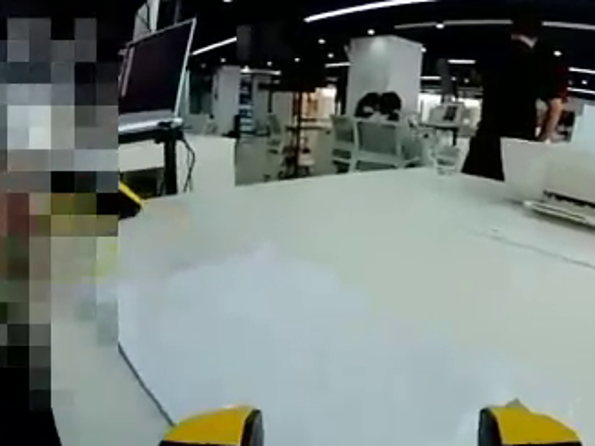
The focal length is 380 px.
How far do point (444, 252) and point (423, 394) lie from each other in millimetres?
278

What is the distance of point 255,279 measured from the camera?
0.373 meters

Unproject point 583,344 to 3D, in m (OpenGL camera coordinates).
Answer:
(0.227, -0.099, -0.235)

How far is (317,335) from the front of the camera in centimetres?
27.6

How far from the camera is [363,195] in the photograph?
0.764 metres

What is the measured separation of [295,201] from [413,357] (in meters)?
0.485

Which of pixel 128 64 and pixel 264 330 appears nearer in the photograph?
pixel 264 330

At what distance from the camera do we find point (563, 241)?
0.502 metres

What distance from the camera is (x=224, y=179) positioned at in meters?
2.234

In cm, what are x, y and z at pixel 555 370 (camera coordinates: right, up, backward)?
(17.9, -10.6, -21.2)

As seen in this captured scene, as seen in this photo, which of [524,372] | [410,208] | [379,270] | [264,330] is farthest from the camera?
[410,208]

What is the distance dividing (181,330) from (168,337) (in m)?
0.014

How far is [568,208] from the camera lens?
2.108ft

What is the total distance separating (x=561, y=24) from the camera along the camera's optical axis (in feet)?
12.063

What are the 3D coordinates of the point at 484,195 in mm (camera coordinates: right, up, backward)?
(437, 68, -826)

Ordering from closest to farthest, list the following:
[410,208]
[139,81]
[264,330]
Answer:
[264,330]
[410,208]
[139,81]

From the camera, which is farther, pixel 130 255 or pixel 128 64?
pixel 128 64

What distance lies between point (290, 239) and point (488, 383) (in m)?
0.322

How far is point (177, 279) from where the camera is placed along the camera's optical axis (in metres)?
0.365

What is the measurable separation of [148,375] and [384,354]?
161 mm

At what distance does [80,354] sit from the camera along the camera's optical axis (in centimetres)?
23.9

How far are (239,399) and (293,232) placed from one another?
33.3 cm

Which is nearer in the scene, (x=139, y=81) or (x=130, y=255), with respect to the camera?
(x=130, y=255)
